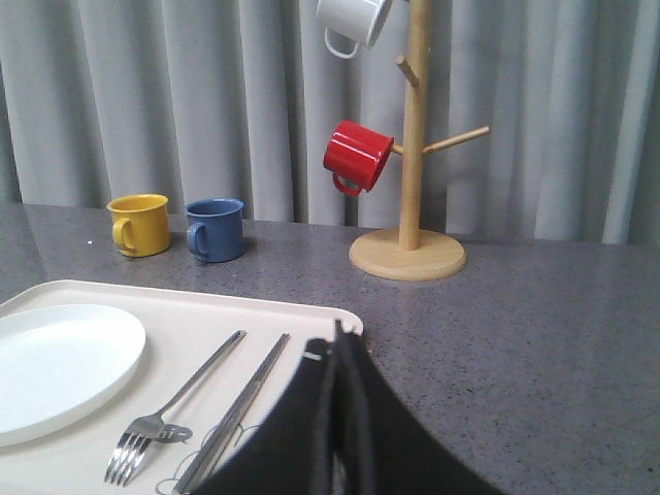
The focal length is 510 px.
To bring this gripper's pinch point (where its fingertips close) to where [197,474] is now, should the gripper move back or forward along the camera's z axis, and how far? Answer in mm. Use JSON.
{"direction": "forward", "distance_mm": 218}

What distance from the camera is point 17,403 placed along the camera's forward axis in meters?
0.400

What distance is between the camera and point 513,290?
0.570 m

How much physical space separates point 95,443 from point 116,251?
374mm

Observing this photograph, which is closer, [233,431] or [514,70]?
[233,431]

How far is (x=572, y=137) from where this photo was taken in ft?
2.155

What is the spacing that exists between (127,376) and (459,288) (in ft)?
1.172

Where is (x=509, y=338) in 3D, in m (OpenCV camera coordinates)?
(0.172, 0.097, 0.480)

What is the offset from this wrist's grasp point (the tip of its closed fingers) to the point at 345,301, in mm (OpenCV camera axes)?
(18, 40, 435)

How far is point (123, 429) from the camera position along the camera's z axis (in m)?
0.375

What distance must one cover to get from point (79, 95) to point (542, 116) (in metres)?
0.724

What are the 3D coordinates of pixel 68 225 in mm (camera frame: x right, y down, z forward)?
(-399, -16, 790)

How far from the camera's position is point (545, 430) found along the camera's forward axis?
36.9 centimetres

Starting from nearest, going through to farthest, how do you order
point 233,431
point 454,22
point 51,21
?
1. point 233,431
2. point 454,22
3. point 51,21

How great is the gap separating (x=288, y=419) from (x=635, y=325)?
52.3 cm

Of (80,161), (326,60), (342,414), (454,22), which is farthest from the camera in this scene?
(80,161)

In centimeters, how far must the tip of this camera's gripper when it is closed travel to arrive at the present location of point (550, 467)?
29.0

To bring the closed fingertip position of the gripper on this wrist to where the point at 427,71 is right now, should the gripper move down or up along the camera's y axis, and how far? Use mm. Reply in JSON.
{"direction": "up", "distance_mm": 218}

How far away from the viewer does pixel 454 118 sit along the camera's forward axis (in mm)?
699

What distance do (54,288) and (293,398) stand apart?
58.1cm

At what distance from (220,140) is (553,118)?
1.599 feet

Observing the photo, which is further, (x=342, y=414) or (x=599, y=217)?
(x=599, y=217)

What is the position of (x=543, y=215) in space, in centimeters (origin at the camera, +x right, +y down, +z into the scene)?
(30.0, -2.8, 70.6)

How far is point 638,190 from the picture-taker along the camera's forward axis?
0.685 metres

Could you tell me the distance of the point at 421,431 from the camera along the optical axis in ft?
0.250

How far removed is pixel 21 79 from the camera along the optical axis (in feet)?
2.732

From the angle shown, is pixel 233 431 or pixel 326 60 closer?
pixel 233 431
